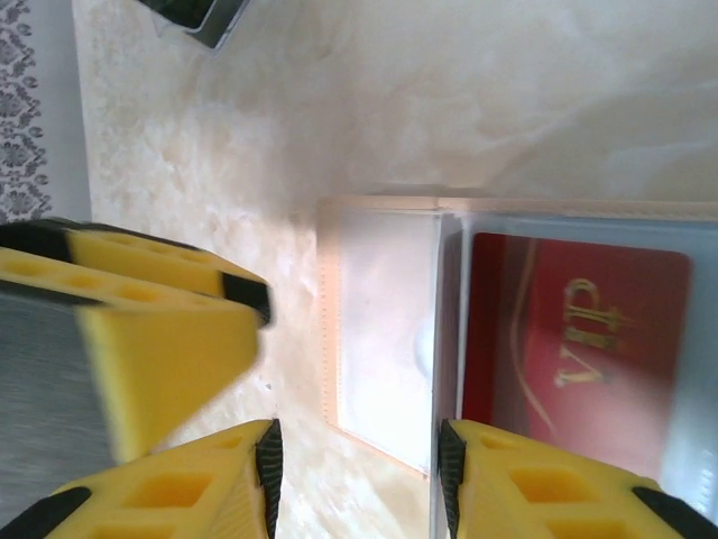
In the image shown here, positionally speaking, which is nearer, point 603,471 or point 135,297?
point 603,471

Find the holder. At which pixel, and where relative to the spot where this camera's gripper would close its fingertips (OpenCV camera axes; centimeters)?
(381,327), offset (0.9, -1.4, 8.5)

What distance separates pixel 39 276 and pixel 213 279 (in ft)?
0.150

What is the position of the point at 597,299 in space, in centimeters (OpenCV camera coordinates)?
(5.8, 0.6, 10.7)

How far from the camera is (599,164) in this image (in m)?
0.111

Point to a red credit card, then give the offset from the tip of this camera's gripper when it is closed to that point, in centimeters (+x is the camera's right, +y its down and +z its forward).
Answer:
(572,348), offset (5.4, -1.6, 1.9)

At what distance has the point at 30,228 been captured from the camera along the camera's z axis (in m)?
0.129

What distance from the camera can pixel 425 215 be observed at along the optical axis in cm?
15.5

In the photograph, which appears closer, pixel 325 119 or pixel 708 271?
pixel 708 271

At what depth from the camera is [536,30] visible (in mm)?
119

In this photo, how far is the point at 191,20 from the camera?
234 mm

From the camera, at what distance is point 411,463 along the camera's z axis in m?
0.175

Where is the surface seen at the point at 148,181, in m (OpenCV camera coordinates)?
(-0.180, -0.079, 0.374)

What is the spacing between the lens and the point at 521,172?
12.7cm

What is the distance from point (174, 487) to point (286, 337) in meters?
0.164

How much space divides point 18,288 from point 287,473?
202 mm

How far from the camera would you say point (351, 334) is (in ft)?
0.633

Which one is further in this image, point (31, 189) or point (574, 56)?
point (31, 189)

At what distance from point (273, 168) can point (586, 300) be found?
16.5cm
